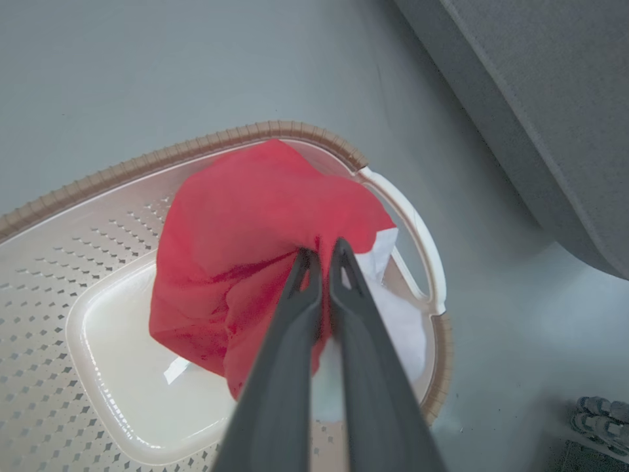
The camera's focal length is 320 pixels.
Would you say the point at column 109, row 398 lies more than 20 cm from where the camera is?
=> Yes
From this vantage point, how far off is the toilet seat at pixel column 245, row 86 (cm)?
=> Not found
The cream basket at pixel column 7, row 301: less than 10 cm from camera?
=> No
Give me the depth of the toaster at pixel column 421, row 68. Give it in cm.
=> Toaster not found
